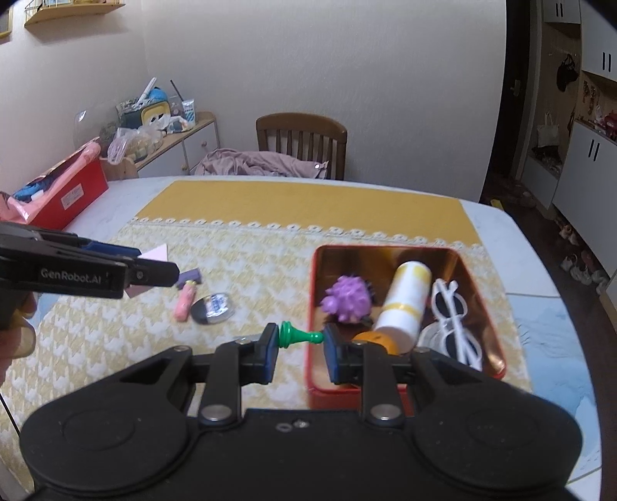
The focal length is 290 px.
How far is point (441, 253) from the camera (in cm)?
33.1
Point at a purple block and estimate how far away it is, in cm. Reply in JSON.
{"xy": [191, 278], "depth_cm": 37.4}
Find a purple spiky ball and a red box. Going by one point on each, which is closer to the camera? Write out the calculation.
Purple spiky ball: at (347, 299), depth ≈ 29.0 cm
Red box: at (66, 197), depth ≈ 53.3 cm
Compare the depths: 29.0 < 53.3
Closer: purple spiky ball
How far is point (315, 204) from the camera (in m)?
0.53
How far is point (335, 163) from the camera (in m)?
1.11
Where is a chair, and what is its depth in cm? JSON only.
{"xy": [303, 143], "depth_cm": 115.7}
